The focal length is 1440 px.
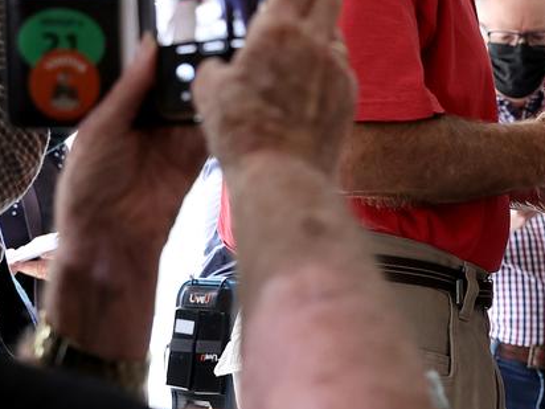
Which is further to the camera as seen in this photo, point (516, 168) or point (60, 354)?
point (516, 168)

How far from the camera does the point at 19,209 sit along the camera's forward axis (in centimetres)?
233

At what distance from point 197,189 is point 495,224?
4.82 ft

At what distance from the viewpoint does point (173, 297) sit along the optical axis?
332 cm

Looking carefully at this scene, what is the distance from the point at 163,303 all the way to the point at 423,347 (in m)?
1.86

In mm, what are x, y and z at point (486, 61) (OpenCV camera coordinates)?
(275, -184, 1836)

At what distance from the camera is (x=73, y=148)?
98 centimetres

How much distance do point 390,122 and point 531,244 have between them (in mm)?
2217

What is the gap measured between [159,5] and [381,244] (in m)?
0.77

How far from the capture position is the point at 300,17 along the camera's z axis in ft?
2.60

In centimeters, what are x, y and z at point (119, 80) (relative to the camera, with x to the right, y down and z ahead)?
(-10, -8, 94)

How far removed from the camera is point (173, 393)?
2.84 metres

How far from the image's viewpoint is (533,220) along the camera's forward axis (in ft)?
12.4

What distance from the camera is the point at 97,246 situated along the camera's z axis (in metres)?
0.98

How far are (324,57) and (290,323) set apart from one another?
0.60 feet

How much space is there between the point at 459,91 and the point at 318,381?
1159 millimetres

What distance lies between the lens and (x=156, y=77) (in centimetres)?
92

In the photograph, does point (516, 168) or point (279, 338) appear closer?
point (279, 338)

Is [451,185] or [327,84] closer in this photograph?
[327,84]

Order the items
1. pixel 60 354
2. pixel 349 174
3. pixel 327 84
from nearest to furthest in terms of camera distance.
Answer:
pixel 327 84 < pixel 60 354 < pixel 349 174

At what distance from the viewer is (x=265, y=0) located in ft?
2.71

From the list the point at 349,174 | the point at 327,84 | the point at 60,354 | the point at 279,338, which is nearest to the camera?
the point at 279,338

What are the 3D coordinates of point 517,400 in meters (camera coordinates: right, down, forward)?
(0.64, 0.51, 3.74)
